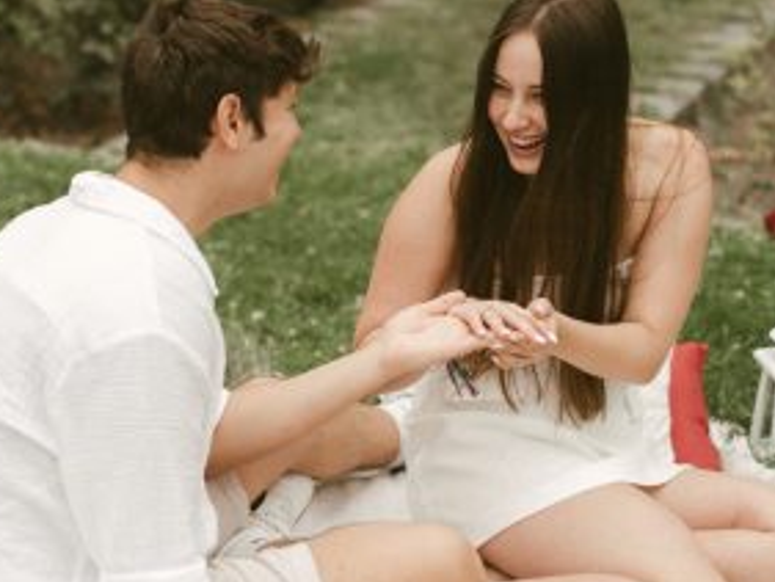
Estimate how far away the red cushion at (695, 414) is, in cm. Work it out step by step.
Edge pixels: (683, 341), (699, 468)
True size ≈ 31.2 cm
Apparent size = √((699 - 683)² + (468 - 341)²) = 128 px
Focal length ≈ 2060 px
Distance = focal length · true size / apparent size = 2060 · 31.2 / 128 = 502.1 cm
